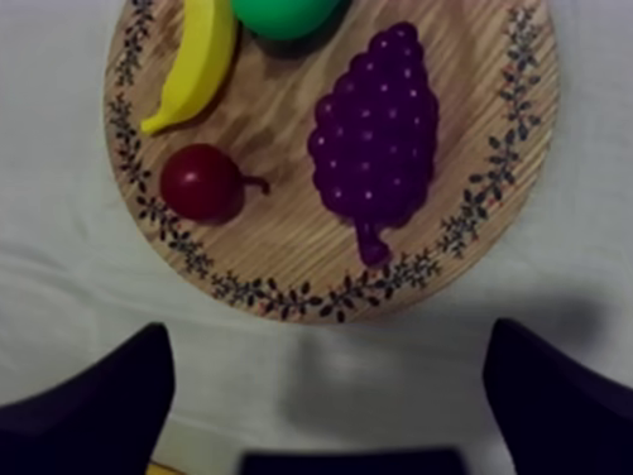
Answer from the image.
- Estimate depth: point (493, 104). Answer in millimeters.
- 266 millimetres
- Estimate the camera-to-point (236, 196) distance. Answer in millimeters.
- 321 millimetres
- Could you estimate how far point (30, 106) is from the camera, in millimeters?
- 405 millimetres
